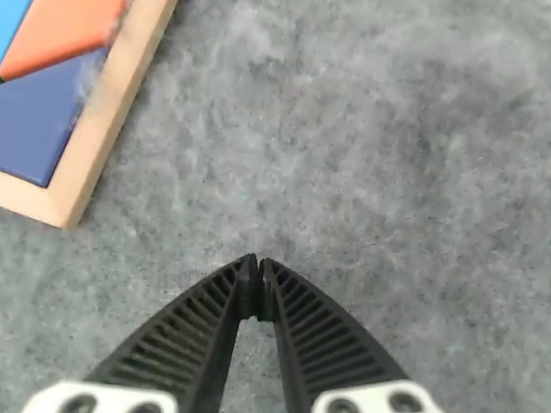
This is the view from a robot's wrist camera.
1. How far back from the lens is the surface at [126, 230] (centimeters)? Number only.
13.4
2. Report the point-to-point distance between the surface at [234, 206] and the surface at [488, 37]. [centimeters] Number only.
11.1
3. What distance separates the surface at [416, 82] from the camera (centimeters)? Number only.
14.3
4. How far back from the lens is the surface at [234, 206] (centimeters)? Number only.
13.6
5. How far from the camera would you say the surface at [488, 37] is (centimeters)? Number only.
14.6
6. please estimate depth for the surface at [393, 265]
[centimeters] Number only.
13.9
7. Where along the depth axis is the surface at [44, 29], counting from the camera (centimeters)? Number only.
12.9
